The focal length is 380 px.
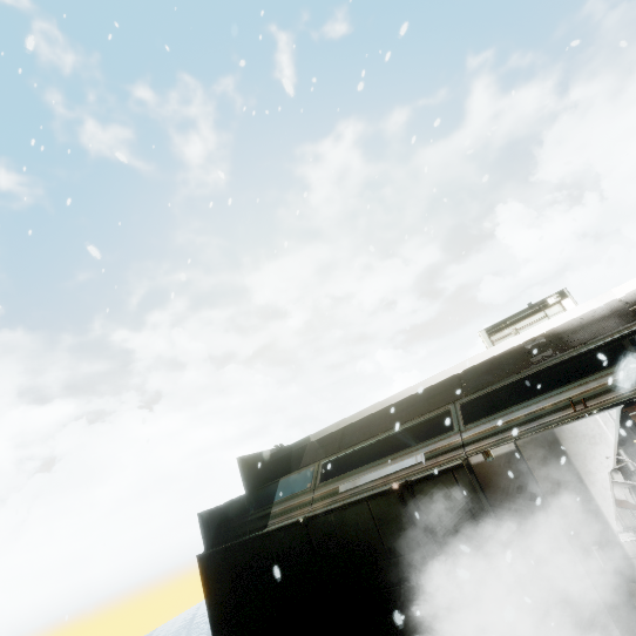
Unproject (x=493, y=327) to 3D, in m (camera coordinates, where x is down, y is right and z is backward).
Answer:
(0.29, 5.43, -11.65)

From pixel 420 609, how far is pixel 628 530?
3475 millimetres

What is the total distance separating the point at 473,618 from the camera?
601 cm

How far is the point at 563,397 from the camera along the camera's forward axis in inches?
241

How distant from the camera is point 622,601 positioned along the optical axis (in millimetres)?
4909

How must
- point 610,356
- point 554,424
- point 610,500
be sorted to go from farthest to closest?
point 610,356 > point 554,424 > point 610,500

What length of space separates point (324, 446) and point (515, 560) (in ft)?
18.3

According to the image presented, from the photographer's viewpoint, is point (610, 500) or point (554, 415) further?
point (554, 415)

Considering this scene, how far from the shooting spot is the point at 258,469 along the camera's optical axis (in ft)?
40.5

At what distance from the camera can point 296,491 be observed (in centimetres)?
903

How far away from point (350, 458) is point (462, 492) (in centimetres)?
899

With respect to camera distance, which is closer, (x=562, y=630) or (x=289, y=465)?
(x=562, y=630)

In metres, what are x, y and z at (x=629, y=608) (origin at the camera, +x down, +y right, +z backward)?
(3.61, 3.89, -4.86)

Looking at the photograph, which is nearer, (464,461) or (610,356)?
(464,461)

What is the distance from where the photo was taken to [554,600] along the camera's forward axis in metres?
5.66

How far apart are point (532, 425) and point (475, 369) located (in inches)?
114

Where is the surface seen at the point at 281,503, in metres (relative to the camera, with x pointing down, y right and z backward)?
(4.38, -0.87, -9.07)

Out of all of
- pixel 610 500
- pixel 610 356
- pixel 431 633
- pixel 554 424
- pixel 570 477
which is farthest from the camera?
pixel 610 356

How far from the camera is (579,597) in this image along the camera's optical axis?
5487 millimetres

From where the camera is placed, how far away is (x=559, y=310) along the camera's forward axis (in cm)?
1072

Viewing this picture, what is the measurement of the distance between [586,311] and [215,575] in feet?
34.0

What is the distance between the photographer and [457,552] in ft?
20.5

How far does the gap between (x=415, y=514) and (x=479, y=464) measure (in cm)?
141
